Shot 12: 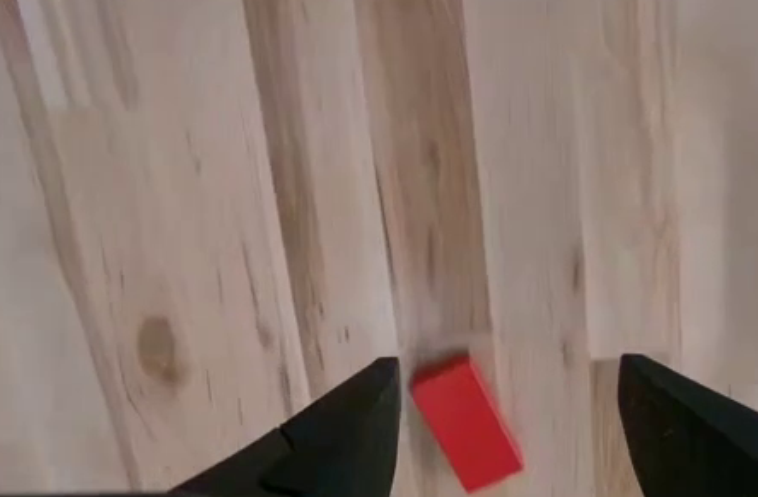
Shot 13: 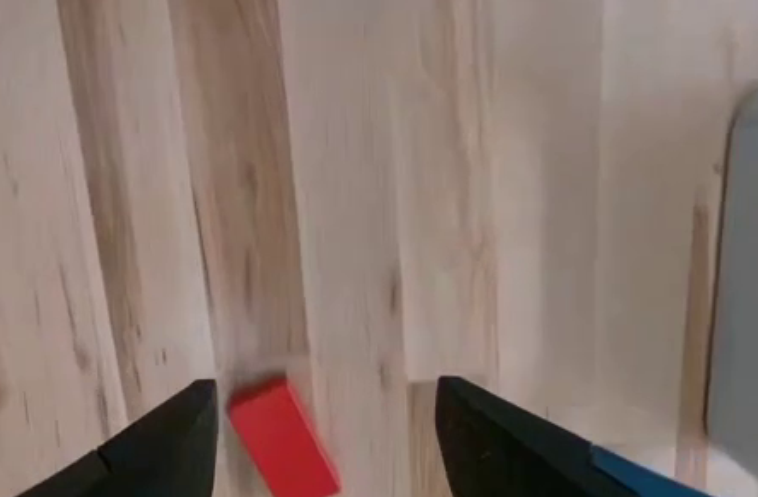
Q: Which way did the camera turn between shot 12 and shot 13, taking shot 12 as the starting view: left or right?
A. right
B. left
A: A.
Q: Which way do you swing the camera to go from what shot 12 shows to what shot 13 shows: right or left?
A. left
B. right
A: B.
